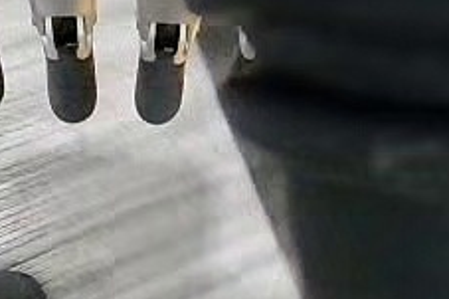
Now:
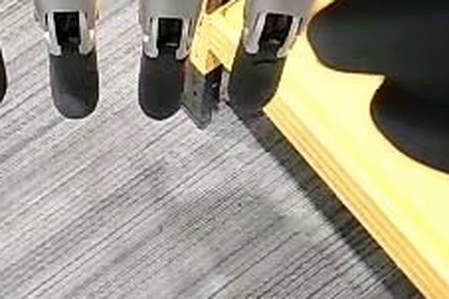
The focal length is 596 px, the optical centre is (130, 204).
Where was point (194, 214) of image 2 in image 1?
out of view
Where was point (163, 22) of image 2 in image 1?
on the gripper
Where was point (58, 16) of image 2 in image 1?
on the gripper
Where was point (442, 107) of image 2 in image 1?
on the gripper
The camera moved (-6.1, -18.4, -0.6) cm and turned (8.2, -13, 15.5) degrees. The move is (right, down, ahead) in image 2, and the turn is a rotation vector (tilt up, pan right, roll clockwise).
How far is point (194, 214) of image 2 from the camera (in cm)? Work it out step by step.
In image 1: out of view, so can't triangulate
Depth ≈ 66.3 cm
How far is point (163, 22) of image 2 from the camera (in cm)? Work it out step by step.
In image 1: it moves with the camera, so can't triangulate
Depth ≈ 15.1 cm
